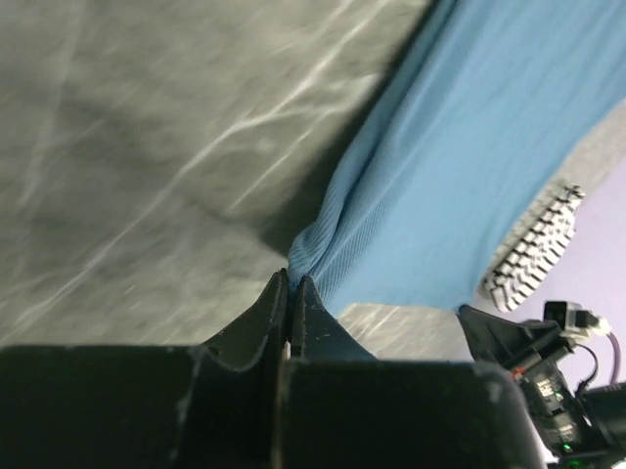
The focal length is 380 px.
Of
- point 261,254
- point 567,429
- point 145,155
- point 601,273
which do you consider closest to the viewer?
point 145,155

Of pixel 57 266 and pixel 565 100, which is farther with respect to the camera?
pixel 565 100

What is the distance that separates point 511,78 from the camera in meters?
0.24

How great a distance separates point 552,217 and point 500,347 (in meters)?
0.21

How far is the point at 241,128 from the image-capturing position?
0.14 meters

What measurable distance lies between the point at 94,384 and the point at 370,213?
0.18 meters

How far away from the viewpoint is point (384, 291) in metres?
0.32

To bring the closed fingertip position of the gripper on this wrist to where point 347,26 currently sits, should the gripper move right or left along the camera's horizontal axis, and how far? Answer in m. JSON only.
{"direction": "right", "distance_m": 0.020}

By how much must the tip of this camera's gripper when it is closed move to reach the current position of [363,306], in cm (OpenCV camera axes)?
(5.0, 4.1, 17.4)

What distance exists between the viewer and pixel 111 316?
0.16 metres

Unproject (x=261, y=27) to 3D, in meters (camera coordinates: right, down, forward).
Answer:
(-0.016, -0.069, 0.125)

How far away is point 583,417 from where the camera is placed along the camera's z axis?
443 millimetres

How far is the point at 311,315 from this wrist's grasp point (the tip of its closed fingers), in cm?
4.9

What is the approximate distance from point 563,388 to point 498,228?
0.696 feet

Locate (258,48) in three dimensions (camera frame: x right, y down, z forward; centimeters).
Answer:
(-1.8, -6.4, 12.8)

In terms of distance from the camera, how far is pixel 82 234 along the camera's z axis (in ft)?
0.42

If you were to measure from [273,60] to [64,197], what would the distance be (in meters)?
0.08

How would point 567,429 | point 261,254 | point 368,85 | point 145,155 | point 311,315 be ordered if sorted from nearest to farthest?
point 311,315 → point 145,155 → point 368,85 → point 261,254 → point 567,429

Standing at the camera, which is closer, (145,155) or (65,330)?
(145,155)

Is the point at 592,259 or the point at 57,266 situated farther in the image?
the point at 592,259

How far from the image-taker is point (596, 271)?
704mm

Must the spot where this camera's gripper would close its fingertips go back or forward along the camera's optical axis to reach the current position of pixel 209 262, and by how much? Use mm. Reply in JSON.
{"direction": "forward", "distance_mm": 27}

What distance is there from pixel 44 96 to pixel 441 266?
334mm

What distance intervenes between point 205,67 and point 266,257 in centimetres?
10.2

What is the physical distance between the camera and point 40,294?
133 millimetres

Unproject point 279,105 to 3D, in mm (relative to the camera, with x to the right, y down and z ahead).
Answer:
(-12, -51, 147)

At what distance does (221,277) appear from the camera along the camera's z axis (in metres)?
0.19
